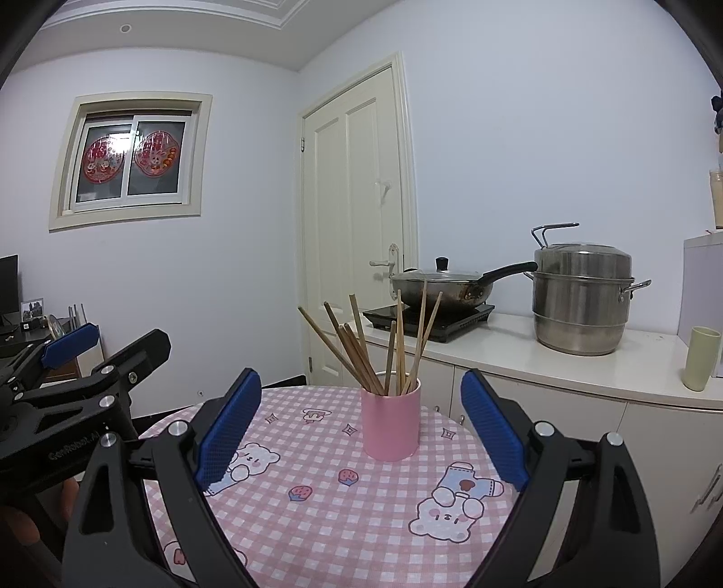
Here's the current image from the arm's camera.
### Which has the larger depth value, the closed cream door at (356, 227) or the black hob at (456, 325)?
The closed cream door.

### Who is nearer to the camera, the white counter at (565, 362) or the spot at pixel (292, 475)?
The spot at pixel (292, 475).

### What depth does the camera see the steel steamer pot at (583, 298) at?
0.447 meters.

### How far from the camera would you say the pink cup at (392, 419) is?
0.328 meters.

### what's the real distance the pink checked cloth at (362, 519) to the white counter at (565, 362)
0.484 meters.

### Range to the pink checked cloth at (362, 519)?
0.234 meters.

